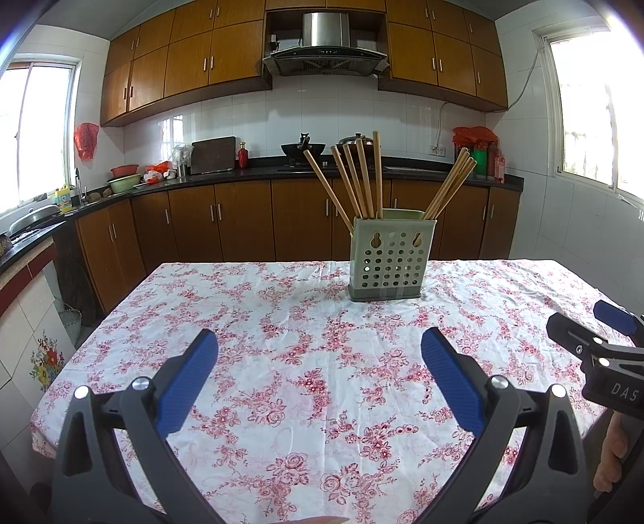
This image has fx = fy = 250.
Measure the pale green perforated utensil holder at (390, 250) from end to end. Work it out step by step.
Physical span ≈ 15.4 cm
Opposite edges: (388, 299), (395, 209)
Span in pixels = sqrt((395 - 388)^2 + (299 - 209)^2) = 90 px
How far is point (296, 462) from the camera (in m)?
0.17
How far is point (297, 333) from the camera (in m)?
0.33
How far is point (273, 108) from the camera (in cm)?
172.2
